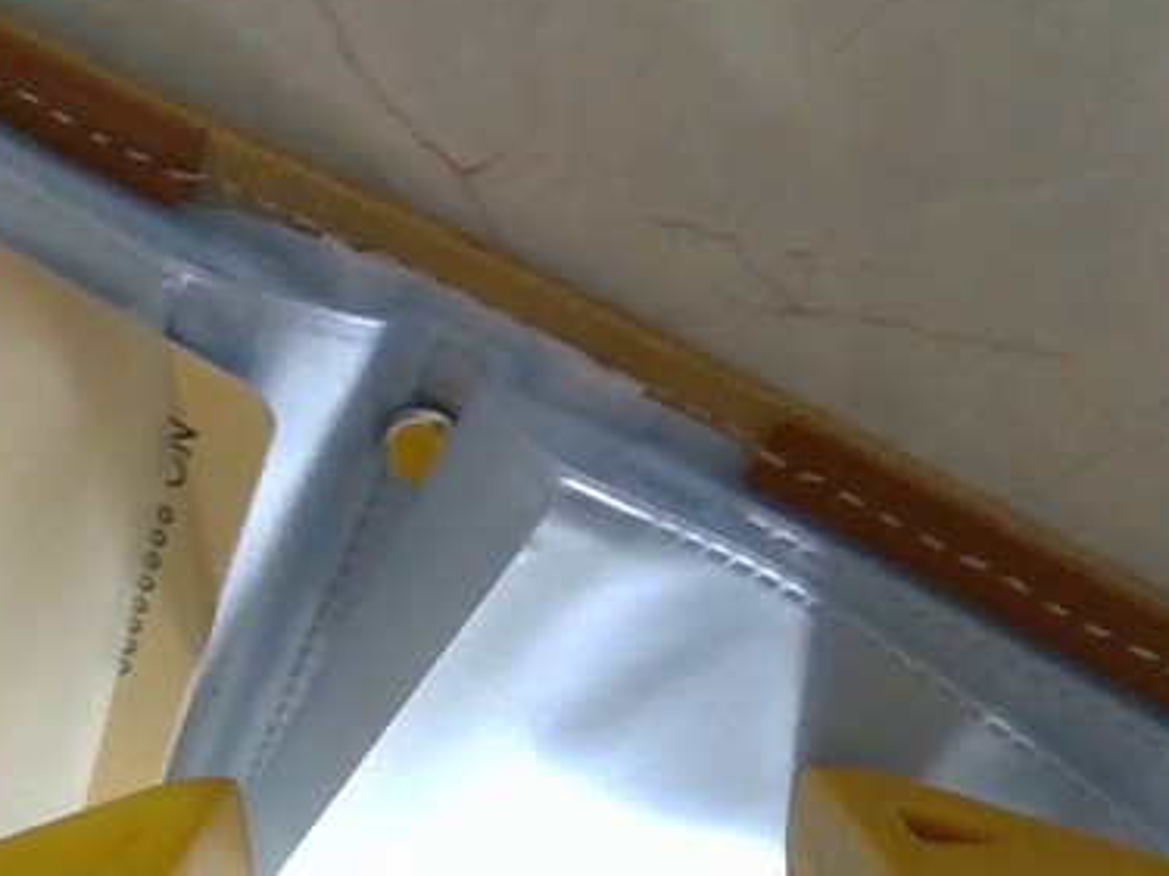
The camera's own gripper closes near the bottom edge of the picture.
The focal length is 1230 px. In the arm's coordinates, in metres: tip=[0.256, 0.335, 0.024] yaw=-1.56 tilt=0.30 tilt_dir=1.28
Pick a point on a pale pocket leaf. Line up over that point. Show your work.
Pale pocket leaf: at (575, 690)
Spot straight below the gripper: (517, 841)
Gap right in the picture ≈ 0.004 m
Gap up in the picture ≈ 0.015 m
Picture right, in the arm's axes = (cos(yaw), sin(yaw)) = (cos(-1.56), sin(-1.56)) = (0.011, -1.000)
Picture up, in the arm's axes = (-sin(yaw), cos(yaw)) = (1.000, 0.011)
Move = gap right · picture right + gap up · picture up = 0.004 · (0.011, -1.000) + 0.015 · (1.000, 0.011) = (0.015, -0.004) m
Goal = tip + move = (0.256, 0.335) + (0.015, -0.004) = (0.271, 0.331) m
Length of the move = √(0.015² + (-0.004)²) = 0.016 m
Lined up before moving (within 0.02 m)? 0.016 < 0.02, so yes
